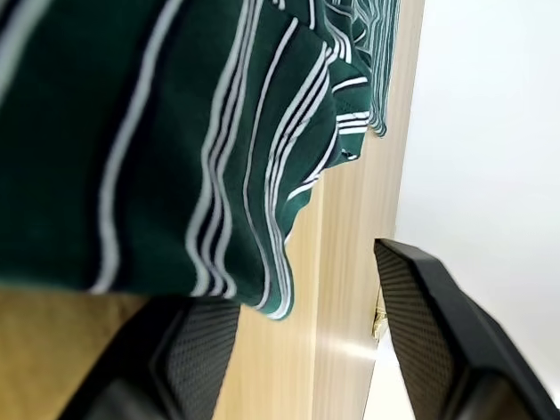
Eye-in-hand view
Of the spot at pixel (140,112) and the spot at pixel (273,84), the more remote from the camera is the spot at pixel (273,84).
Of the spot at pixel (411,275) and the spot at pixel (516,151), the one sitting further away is the spot at pixel (516,151).
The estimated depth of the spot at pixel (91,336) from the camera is 7.6 centimeters.
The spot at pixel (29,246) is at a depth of 5.1 centimeters.
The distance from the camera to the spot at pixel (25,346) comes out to 6.4 centimeters.
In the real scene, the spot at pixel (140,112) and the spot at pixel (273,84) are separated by 5.5 centimeters, point to point.
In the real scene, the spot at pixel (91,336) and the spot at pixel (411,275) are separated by 9.0 centimeters, point to point.
